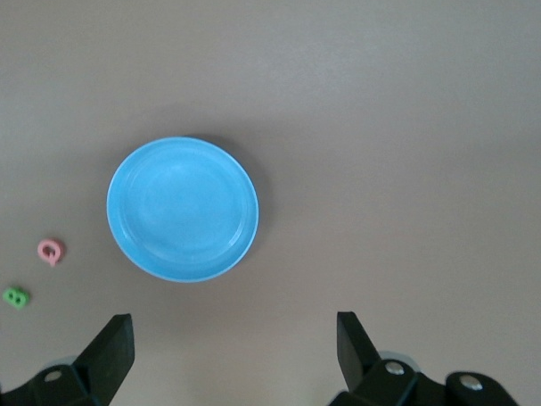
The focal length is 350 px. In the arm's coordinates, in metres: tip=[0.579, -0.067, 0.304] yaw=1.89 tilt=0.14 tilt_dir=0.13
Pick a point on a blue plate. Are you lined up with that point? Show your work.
Blue plate: pixel (183, 201)
Where the gripper would land: (252, 184)
Offset right in the image: about -0.095 m
Offset up in the image: about -0.027 m
Image right, in the arm's axes = (cos(yaw), sin(yaw)) = (cos(1.89), sin(1.89)) = (-0.314, 0.949)
Image up, in the arm's axes = (-sin(yaw), cos(yaw)) = (-0.949, -0.314)
Move = offset right * image right + offset up * image up = -0.095 * (-0.314, 0.949) + (-0.027) * (-0.949, -0.314) = (0.055, -0.082) m
New position = tip + move = (0.579, -0.067) + (0.055, -0.082) = (0.634, -0.149) m
Distance to move = sqrt(0.055^2 + (-0.082)^2) = 0.099 m
Lined up (within 0.02 m)? 0.099 >= 0.02, so no
